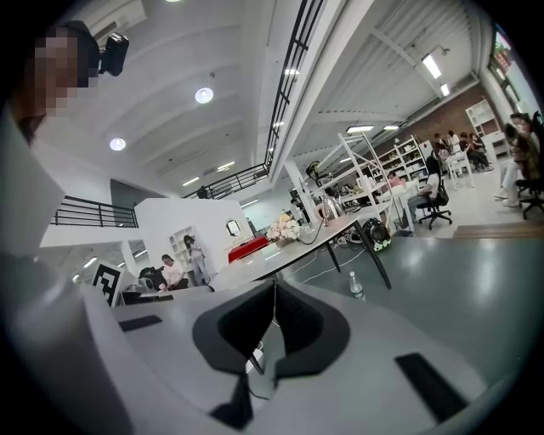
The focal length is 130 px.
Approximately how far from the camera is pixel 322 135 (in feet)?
11.080

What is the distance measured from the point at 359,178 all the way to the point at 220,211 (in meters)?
3.896

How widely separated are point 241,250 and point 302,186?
2.386m

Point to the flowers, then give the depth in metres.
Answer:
[286, 227], 0.916 metres

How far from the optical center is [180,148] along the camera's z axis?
5.002 m

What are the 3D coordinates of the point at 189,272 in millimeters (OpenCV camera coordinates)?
(-2538, 1632, 3268)

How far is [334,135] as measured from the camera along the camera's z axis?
3.563m

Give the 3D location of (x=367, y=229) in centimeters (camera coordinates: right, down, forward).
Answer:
(118.5, 15.4, 142.5)

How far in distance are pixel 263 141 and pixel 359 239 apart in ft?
20.368

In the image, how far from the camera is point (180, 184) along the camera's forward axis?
291.95 inches

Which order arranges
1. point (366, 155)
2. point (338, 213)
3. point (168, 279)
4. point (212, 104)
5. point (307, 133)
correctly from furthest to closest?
point (366, 155), point (212, 104), point (307, 133), point (168, 279), point (338, 213)

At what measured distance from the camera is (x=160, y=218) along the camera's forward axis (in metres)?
3.437

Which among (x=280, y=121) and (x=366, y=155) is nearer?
(x=280, y=121)

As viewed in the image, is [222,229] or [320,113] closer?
[320,113]

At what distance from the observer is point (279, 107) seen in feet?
8.907

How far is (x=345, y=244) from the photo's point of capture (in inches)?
83.41

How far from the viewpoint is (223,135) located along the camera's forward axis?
5.607 meters

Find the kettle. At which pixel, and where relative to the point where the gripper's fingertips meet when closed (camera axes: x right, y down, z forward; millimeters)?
(329, 206), offset (410, -132, 792)

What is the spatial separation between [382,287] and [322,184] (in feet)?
8.181
